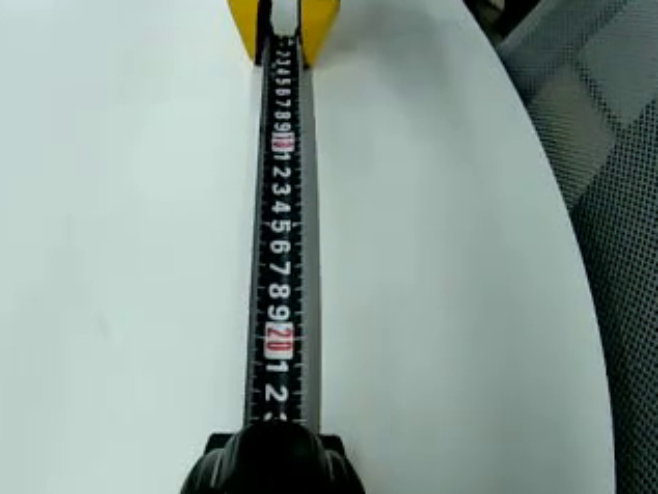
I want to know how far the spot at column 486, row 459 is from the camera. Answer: 15.4 centimetres
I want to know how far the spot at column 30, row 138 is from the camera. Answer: 23.1 centimetres
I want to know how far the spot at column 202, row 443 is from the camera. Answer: 14.9 centimetres
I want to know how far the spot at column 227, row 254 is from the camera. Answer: 19.2 centimetres
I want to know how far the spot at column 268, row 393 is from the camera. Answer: 15.3 centimetres
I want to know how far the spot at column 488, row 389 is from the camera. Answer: 16.9 centimetres
